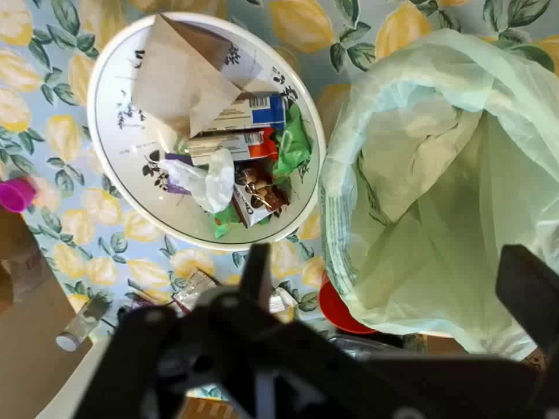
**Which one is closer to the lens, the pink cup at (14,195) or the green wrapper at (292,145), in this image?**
The green wrapper, by the look of it.

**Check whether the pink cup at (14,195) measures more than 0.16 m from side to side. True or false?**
False

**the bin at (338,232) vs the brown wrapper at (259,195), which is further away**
My answer is the brown wrapper.

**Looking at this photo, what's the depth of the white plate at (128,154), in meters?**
The camera is 0.627 m from the white plate at (128,154).

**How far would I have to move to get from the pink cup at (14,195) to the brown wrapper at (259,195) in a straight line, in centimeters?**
My estimate is 46.4 cm.

